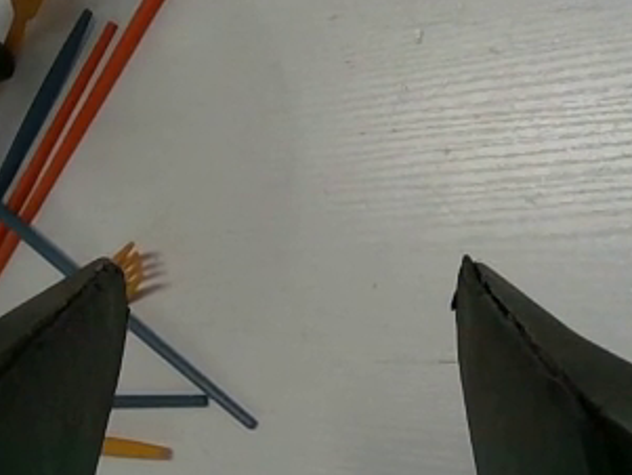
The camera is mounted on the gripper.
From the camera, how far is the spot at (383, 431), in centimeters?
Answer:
That's 32.2 cm.
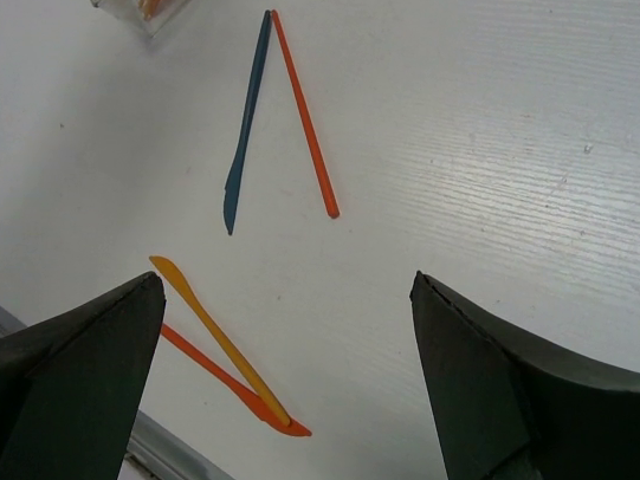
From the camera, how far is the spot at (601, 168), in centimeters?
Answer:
That's 26.2 cm.
